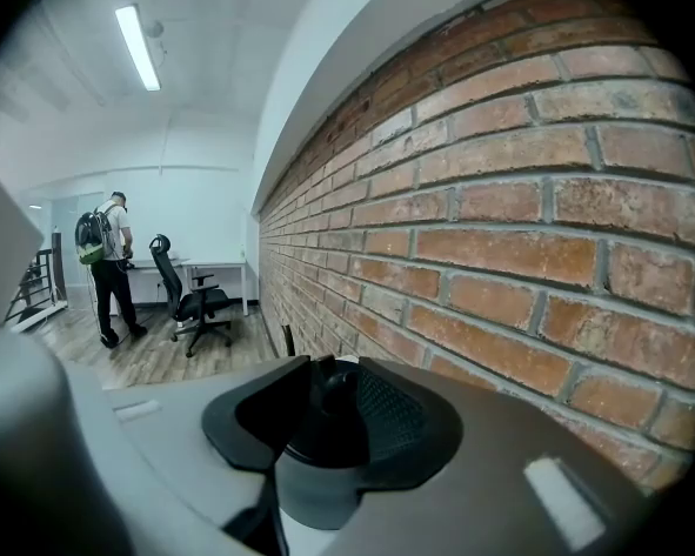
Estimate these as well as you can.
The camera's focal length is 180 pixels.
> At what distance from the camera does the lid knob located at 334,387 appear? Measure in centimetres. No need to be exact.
around 10 centimeters
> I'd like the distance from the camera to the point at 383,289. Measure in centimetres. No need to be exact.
around 33 centimeters
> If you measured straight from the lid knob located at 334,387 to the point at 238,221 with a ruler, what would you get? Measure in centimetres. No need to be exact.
around 282 centimeters
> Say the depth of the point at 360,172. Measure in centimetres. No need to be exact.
around 38 centimeters
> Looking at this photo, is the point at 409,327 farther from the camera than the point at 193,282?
no
